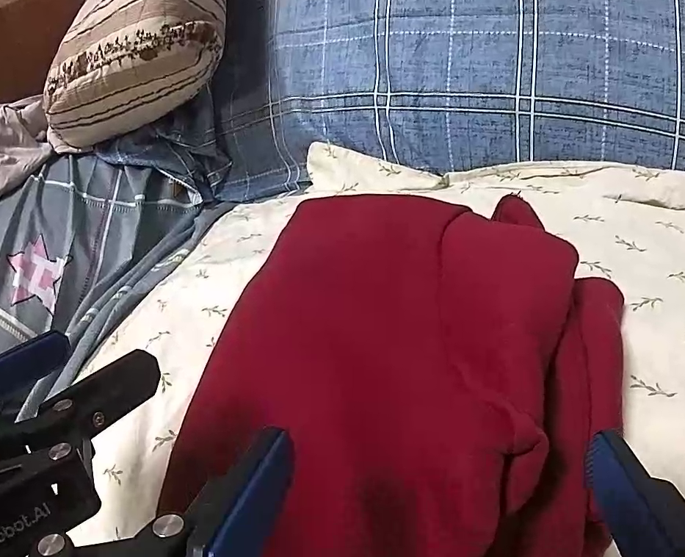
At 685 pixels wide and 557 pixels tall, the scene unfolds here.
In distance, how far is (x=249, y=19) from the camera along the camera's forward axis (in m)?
0.51

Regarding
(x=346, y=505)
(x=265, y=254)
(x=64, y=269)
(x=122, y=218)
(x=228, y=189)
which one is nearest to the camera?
(x=346, y=505)

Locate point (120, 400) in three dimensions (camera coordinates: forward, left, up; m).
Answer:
(0.140, 0.079, -0.040)

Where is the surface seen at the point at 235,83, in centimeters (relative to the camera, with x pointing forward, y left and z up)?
(54.6, 15.0, 25.3)

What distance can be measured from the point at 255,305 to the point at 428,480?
0.443ft

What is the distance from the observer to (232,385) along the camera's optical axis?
0.679 feet

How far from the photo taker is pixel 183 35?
0.39 m

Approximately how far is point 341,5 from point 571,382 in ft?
1.53

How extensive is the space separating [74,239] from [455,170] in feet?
1.44

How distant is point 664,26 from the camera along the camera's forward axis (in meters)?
0.29

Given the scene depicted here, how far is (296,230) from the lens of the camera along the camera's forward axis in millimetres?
284

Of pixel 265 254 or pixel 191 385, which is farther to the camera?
pixel 265 254

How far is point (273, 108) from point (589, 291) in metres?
0.43

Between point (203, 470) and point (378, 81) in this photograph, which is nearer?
point (203, 470)

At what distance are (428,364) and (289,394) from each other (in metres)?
0.06

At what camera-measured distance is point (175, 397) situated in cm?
27.6

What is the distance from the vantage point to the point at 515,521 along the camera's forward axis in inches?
5.05

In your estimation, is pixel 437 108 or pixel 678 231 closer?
pixel 678 231

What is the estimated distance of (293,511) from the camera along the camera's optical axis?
0.15m

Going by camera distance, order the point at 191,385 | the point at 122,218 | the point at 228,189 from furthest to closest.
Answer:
the point at 228,189 > the point at 122,218 > the point at 191,385

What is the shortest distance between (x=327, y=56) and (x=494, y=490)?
0.48 metres

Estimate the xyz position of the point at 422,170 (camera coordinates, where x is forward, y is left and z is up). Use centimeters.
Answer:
(46.6, -8.2, 11.5)

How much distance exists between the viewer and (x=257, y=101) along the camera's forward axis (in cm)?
53.3
